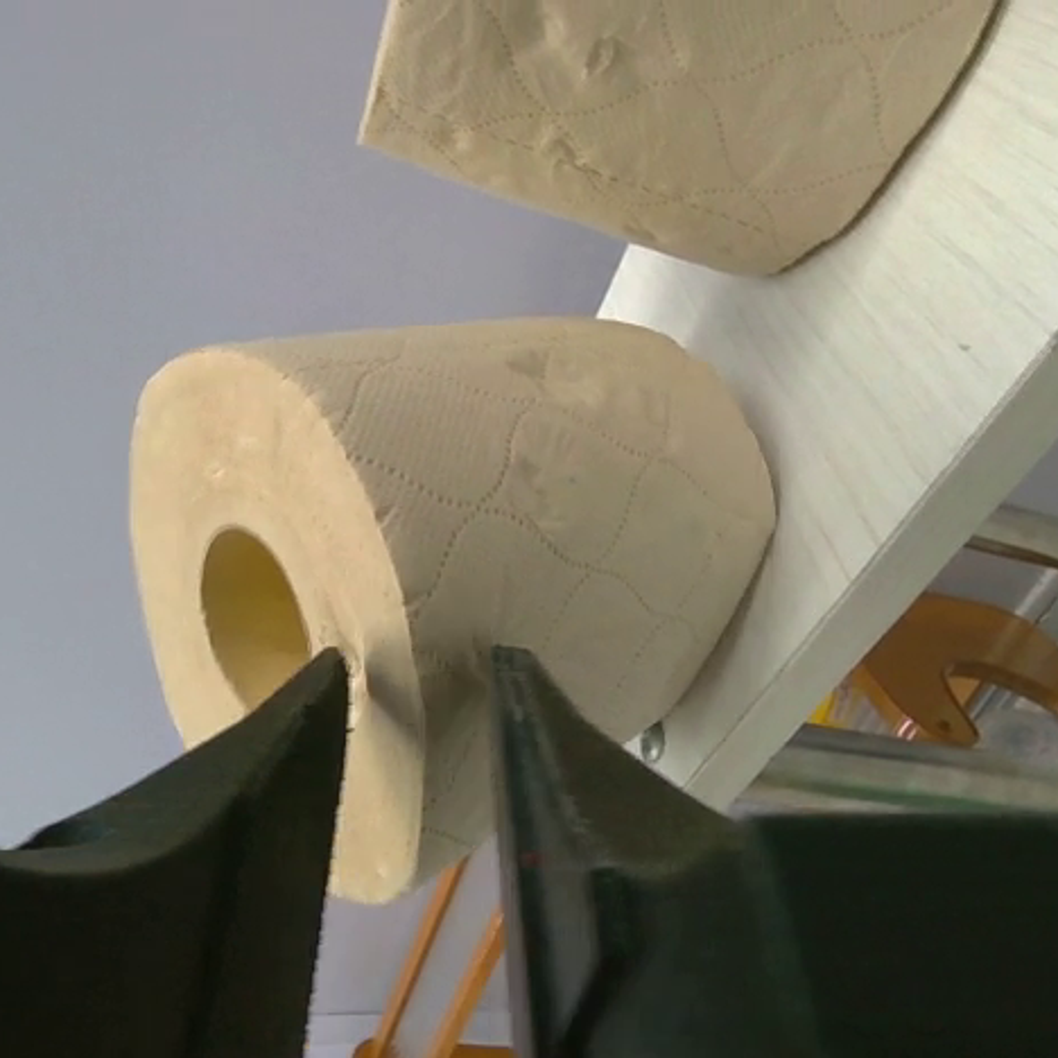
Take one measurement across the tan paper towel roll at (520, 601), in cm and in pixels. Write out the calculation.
Real size ≈ 13.6 cm
Opposite edges: (151, 637), (747, 580)
Size in the image = √((747 - 151)² + (637 - 580)²) = 599 px
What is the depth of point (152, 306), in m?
0.388
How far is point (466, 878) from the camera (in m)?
0.591
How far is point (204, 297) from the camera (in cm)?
38.9
